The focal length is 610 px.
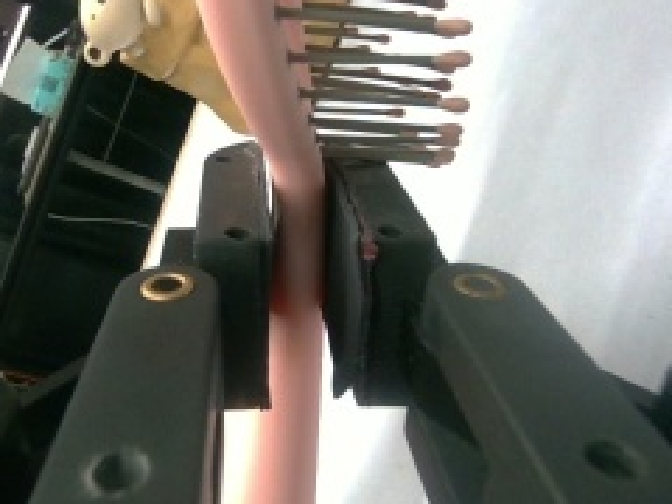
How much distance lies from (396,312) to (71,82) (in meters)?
1.208

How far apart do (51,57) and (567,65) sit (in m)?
1.316

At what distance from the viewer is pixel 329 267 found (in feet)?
0.338

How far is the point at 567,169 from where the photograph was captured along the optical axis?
13.9cm

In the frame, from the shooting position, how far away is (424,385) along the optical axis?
3.32 inches

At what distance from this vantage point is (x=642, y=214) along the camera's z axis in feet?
0.396

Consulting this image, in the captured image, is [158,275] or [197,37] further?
[197,37]

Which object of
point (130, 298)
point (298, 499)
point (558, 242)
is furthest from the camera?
point (558, 242)

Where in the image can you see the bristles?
[379,32]

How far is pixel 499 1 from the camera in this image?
17.7 cm

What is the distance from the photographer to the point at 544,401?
0.061 meters

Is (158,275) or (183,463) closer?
(183,463)

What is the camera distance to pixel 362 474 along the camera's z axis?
163 millimetres

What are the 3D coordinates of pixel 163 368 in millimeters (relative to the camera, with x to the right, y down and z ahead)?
(-18, 12, 62)

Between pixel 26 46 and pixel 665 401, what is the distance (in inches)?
55.79

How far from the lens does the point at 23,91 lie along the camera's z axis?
48.34 inches

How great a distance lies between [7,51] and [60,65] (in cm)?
41.0

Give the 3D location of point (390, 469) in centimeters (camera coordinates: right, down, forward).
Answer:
(1.3, 5.4, 15.5)
